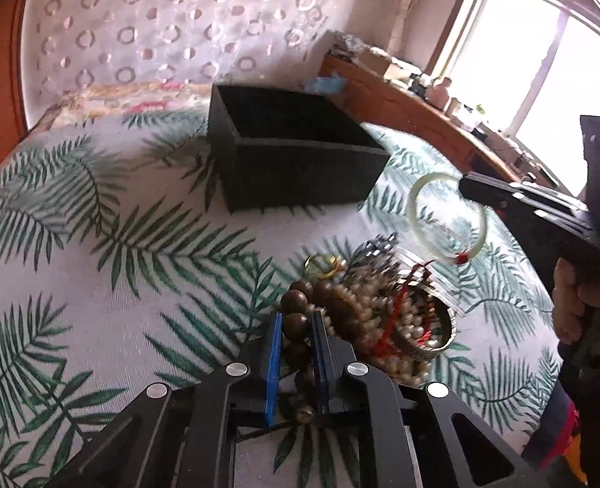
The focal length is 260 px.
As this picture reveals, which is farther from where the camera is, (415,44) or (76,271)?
(415,44)

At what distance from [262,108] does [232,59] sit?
191.3cm

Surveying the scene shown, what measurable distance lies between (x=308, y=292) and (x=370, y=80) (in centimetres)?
186.7

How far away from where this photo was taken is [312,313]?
11.3 cm

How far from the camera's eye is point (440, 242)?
237 mm

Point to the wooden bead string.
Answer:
[297, 330]

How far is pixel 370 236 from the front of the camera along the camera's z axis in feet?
0.685

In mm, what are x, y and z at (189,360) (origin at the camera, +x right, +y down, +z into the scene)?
(-54, 57, 111)

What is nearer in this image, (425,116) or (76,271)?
(76,271)

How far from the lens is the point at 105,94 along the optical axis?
819 mm

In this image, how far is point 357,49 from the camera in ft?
5.200

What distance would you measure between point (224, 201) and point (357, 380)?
6.20 inches

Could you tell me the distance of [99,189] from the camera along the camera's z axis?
0.524 feet

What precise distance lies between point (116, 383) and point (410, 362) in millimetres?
161

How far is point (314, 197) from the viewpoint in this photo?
204 millimetres

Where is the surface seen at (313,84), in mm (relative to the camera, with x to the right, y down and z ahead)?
(99, -1146, 1622)

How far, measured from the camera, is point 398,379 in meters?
0.127
